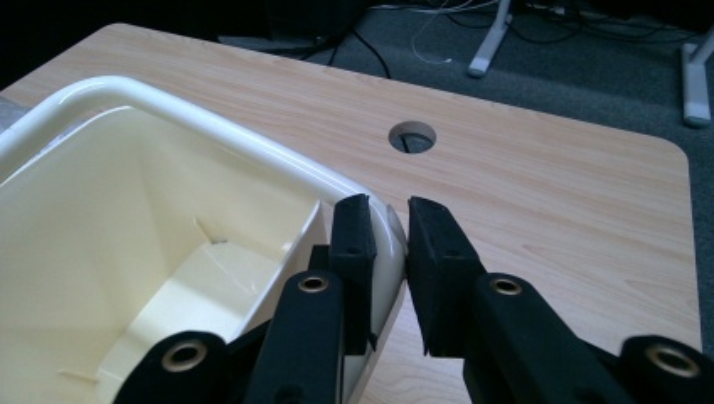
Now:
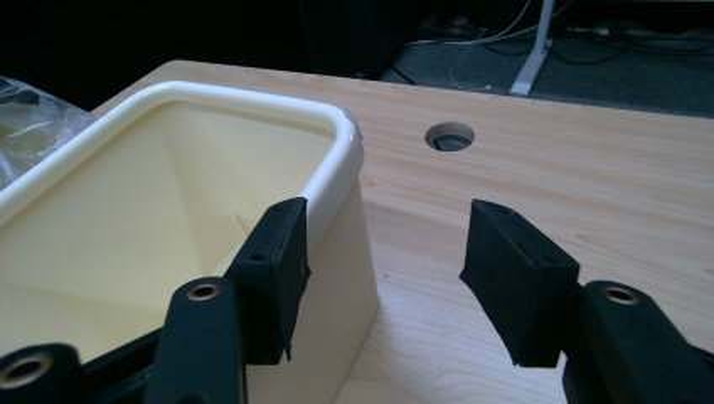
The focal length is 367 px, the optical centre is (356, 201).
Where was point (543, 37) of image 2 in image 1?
[503, 13]
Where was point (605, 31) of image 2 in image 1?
[561, 10]
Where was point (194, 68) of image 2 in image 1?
[141, 35]
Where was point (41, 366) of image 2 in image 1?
on the gripper
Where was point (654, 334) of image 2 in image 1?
on the gripper
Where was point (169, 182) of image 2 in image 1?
[126, 196]
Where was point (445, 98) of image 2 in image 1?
[409, 94]
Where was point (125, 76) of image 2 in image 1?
[54, 28]
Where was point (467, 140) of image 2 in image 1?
[428, 139]
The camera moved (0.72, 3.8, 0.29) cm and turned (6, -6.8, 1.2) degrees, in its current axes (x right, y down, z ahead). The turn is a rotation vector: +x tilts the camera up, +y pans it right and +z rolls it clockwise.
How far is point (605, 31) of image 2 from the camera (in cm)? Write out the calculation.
Same point in image 1: (561, 10)
Lens distortion: small
With the camera's turn undone = (561, 10) rotated by (-6, 6.8, -1.2) degrees = (606, 40)
Parallax in y = 40 - 31 = 9 px, too small to triangulate
Depth ≈ 167.4 cm
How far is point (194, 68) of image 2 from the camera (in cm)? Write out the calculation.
Same point in image 1: (141, 35)
Lens distortion: small
With the camera's turn undone = (141, 35) rotated by (-6, 6.8, -1.2) degrees = (200, 91)
Parallax in y = 91 - 68 = 23 px
Pixels from centre = 91 - 201 = -110 px
Depth = (focal length * move down - pixels from centre * move ahead) / parallax = (367 * 3.8 - (-110) * 0.29) / 23 = (1394.6 - (-31.9)) / 23 = 1426.5 / 23 = 62.0 cm
